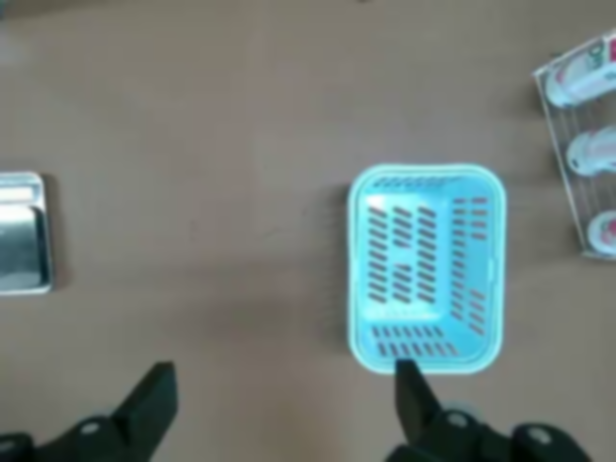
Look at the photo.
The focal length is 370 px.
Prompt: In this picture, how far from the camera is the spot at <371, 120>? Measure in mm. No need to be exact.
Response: 617

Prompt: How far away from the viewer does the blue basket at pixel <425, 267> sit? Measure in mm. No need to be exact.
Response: 633

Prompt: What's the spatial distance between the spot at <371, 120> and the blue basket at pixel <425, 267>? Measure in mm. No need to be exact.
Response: 263

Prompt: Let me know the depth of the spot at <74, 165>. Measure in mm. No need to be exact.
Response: 636

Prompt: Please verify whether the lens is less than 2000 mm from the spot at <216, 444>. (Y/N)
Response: Y

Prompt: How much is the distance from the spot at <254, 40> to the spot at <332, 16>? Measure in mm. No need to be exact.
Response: 134

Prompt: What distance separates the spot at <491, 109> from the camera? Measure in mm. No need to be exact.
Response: 610

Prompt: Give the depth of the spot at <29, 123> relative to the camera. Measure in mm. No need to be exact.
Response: 633

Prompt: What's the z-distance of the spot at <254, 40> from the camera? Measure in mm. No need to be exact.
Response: 612

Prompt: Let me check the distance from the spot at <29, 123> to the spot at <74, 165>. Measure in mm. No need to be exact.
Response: 103

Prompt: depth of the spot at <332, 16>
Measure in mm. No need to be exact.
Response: 606

